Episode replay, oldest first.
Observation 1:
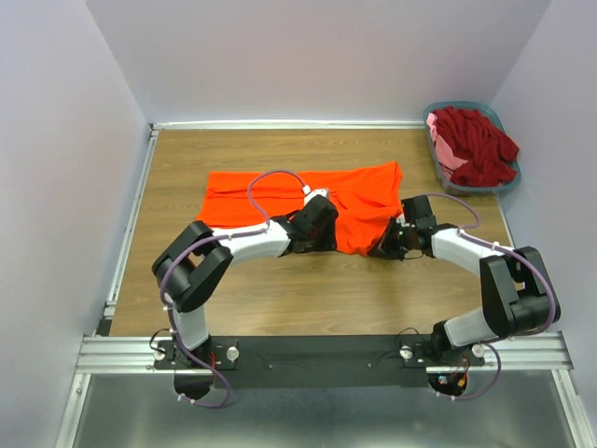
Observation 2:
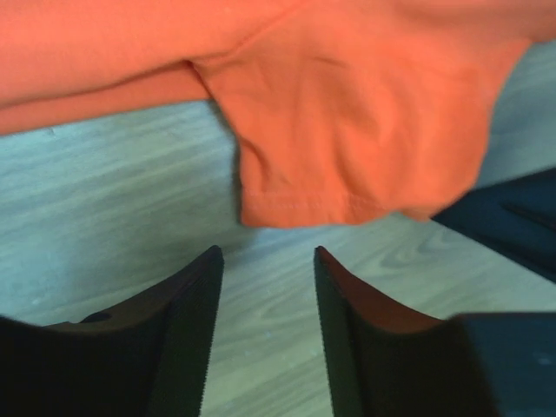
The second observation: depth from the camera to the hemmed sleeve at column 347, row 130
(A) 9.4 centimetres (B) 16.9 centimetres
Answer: B
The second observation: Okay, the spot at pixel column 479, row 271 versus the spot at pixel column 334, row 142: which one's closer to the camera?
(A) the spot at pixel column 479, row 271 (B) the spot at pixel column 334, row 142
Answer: B
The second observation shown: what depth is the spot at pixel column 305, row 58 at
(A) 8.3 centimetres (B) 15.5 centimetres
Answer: B
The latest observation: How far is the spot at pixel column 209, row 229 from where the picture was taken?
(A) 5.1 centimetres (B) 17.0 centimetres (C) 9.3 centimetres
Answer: B
